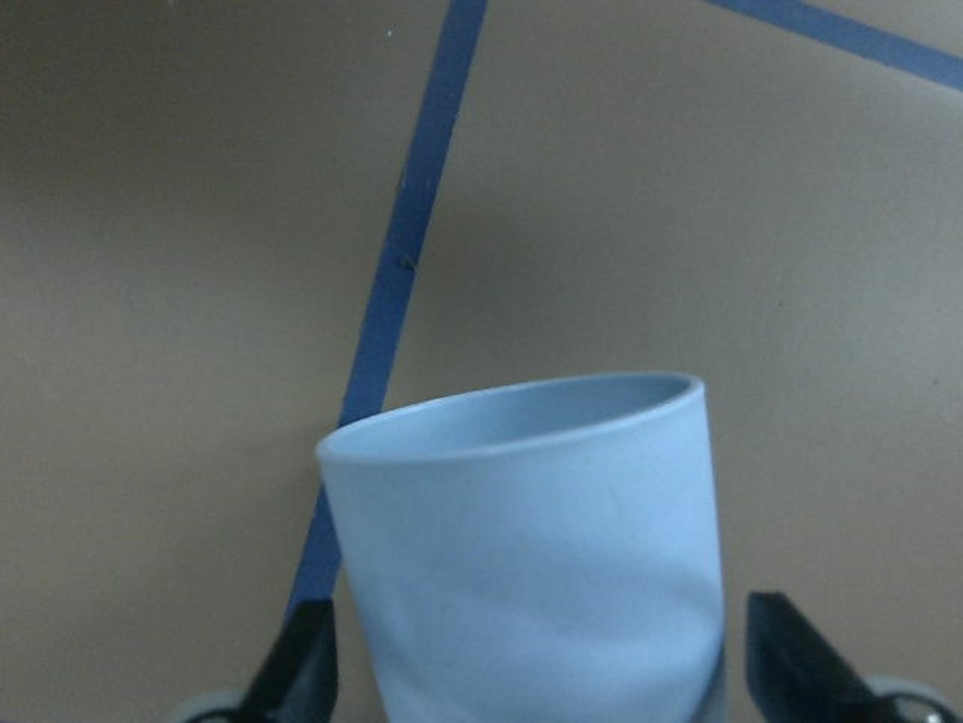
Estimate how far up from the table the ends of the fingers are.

3.0 cm

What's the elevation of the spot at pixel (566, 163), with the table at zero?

0.0 cm

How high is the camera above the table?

19.1 cm

